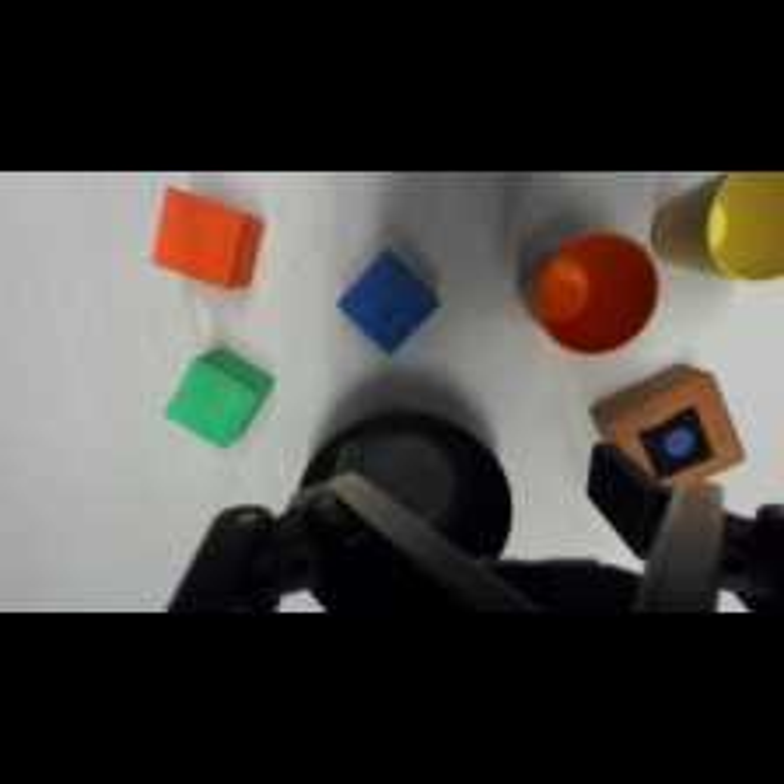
Suppose the orange cup near 600,292 and the yellow cup near 729,225 trade spots. Would the orange cup near 600,292 then be the one farther right in the image? Yes.
Suppose the robot spins its wrist half a turn around the camera's viewing axis. Would the yellow cup near 729,225 then appear left or right of the orange cup near 600,292? Left.
